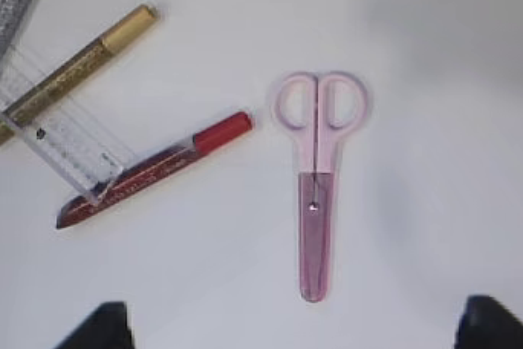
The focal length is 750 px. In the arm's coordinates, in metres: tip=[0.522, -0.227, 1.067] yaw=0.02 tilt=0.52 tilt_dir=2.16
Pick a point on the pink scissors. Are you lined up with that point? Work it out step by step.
Pink scissors: at (318, 179)
Where the gripper would land: (438, 215)
Offset right in the image ≈ -0.064 m
Offset up in the image ≈ 0.018 m
Image right, in the arm's axes = (cos(yaw), sin(yaw)) = (cos(0.02), sin(0.02)) = (1.000, 0.020)
Image up, in the arm's axes = (-sin(yaw), cos(yaw)) = (-0.020, 1.000)
Move = offset right × image right + offset up × image up = -0.064 × (1.000, 0.020) + 0.018 × (-0.020, 1.000) = (-0.064, 0.017) m
Target = tip + move = (0.522, -0.227) + (-0.064, 0.017) = (0.458, -0.210) m
Distance to move = √((-0.064)² + 0.017²) = 0.066 m
Lined up (within 0.02 m)? 0.066 ≥ 0.02, so no
